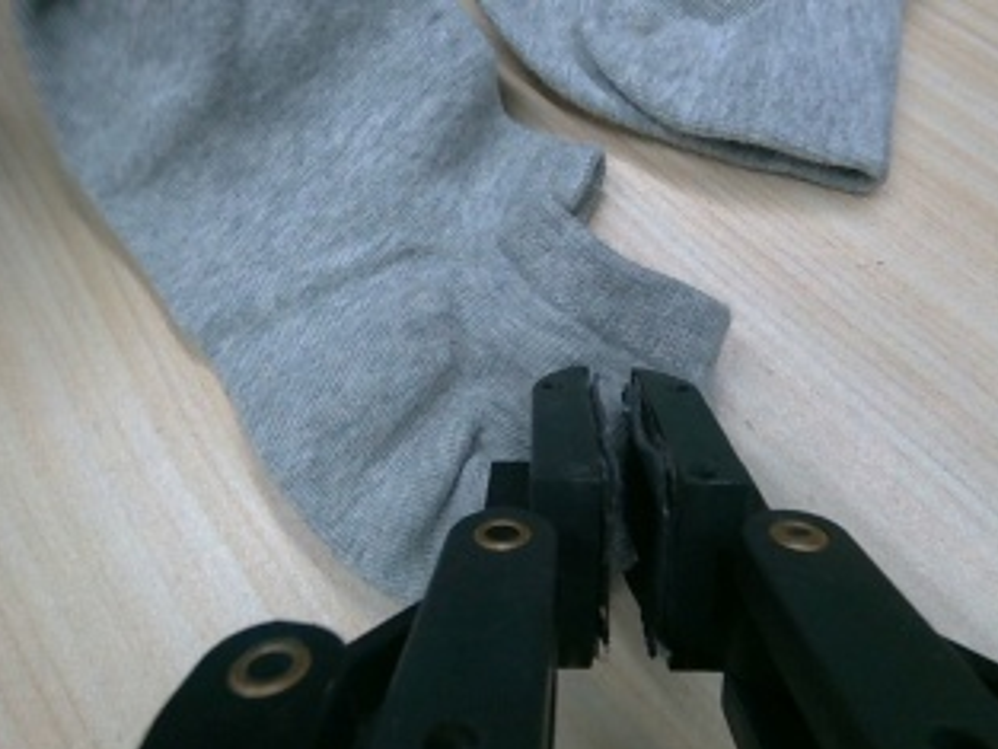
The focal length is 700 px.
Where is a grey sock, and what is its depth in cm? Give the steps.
Location: (345, 215)
Endpoints: (184, 329), (496, 91)
Apparent size = sqrt((496 - 184)**2 + (329 - 91)**2) = 392 px
Real size ~ 7.0 cm
Depth = focal length * real size / apparent size = 700 * 7.0 / 392 = 12.5 cm
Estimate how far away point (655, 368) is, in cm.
10.4
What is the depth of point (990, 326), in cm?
12.1
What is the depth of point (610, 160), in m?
0.141
